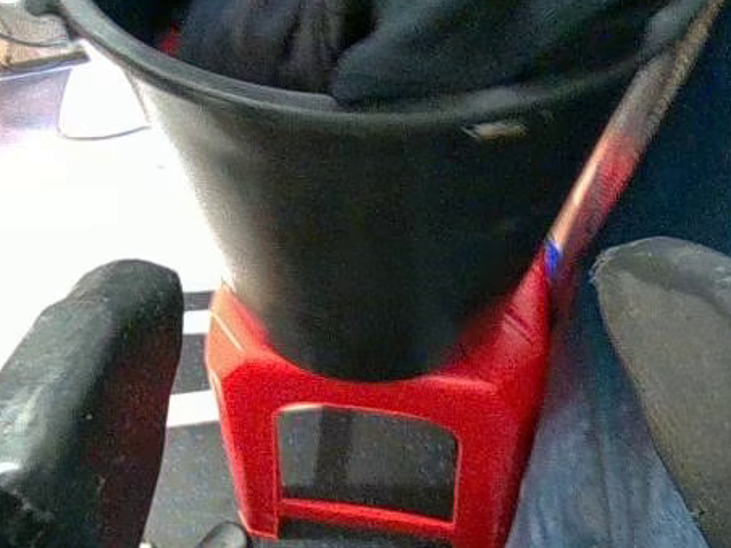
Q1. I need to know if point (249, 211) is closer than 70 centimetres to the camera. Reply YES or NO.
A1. YES.

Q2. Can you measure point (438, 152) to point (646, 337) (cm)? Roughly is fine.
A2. 16 centimetres.

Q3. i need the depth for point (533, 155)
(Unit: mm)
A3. 262 millimetres.

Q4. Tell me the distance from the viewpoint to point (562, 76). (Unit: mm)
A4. 214 millimetres.

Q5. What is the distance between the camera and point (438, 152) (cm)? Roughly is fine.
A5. 25 centimetres.

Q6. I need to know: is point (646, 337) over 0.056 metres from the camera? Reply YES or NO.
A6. YES.

